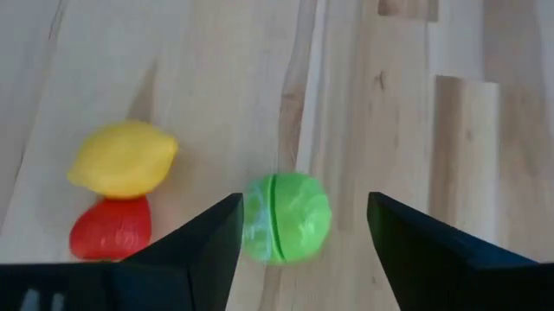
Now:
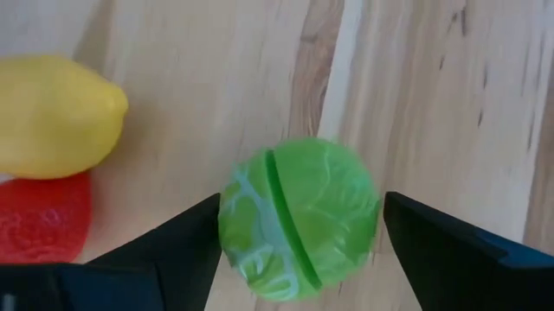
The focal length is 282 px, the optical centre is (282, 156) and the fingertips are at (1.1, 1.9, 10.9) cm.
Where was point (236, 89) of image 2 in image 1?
[243, 131]
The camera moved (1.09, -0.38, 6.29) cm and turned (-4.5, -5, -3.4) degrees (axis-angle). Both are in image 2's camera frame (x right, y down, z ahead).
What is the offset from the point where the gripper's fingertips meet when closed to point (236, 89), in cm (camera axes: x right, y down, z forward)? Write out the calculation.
Same point in image 1: (243, 131)
Lens distortion: small
Without the rotation = (243, 131) rotated by (4.5, 5, 3.4) degrees = (270, 107)
Shift in x = 270 - 236 = 34 px
Pixels from centre = 270 - 282 = -12 px
Depth = (focal length * move right - pixels from centre * move ahead) / shift = (282 * 1.09 - (-12) * 6.29) / 34 = (307.38 - (-75.48)) / 34 = 382.86 / 34 = 11.3 cm
Right of the camera = (x - centre x) * depth / focal length = (236 - 282) * 11.3 / 282 = -1.8 cm
Down from the camera = (y - centre y) * depth / focal length = (89 - 156) * 11.3 / 282 = -2.7 cm
Offset = (right, down, depth) - fingertips = (-1.8, -2.7, 11.3) - (1.1, 1.9, 10.9) = (-2.9, -4.6, 0.4) cm
Between the fingers? no
